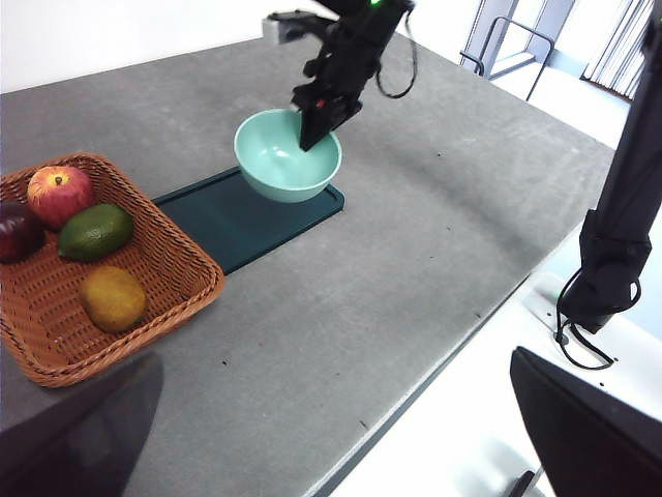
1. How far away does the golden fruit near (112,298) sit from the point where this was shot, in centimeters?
46.8
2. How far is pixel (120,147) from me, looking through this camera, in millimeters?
723
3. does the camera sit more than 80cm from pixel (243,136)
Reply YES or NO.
NO
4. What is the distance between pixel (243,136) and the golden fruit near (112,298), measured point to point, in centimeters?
24.6
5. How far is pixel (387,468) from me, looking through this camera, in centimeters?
45.4
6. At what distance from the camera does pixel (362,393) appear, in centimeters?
50.3
